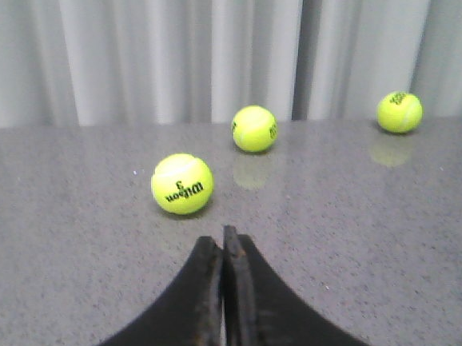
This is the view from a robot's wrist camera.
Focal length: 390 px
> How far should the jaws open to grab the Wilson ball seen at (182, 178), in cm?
~6.7 cm
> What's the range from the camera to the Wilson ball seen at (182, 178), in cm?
~40.8 cm
